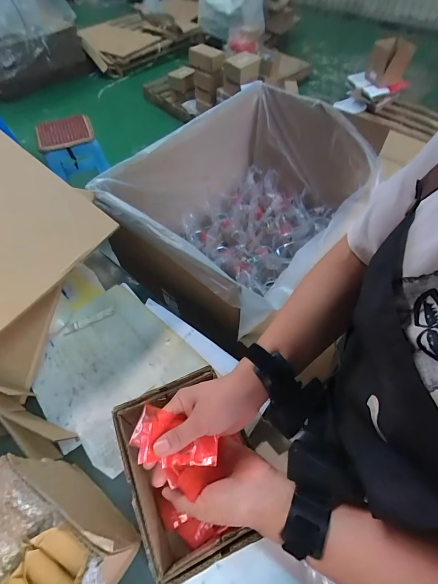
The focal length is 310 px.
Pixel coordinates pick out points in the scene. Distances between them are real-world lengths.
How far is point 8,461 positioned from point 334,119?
97.1 centimetres

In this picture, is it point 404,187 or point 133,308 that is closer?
point 404,187

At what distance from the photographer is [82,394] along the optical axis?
1.698 feet

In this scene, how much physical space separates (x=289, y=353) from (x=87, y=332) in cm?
39.8

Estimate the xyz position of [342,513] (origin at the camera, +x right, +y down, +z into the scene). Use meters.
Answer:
(0.115, 0.207, 0.289)

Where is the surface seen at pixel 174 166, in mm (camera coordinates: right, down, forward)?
(-104, -292, 716)

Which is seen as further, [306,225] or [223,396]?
[306,225]

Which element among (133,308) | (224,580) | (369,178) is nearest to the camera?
(224,580)

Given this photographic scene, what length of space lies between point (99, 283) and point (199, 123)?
44.0 centimetres

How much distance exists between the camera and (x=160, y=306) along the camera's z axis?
23.30 inches

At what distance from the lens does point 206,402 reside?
334 millimetres

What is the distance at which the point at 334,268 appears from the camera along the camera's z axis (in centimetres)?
35.8

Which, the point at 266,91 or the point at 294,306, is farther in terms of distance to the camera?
the point at 266,91

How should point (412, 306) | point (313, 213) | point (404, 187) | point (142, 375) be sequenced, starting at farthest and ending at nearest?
point (313, 213) → point (142, 375) → point (404, 187) → point (412, 306)

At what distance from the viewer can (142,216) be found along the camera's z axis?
538mm

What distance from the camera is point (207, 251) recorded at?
864mm

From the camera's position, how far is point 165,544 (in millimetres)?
387

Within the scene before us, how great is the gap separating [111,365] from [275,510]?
35.5 centimetres

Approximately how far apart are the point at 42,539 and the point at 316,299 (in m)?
0.354

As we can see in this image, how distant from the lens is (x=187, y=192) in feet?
2.687

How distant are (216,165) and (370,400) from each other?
753 mm

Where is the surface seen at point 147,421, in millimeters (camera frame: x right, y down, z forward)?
(-75, 135, 322)

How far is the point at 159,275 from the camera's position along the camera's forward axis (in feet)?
2.238
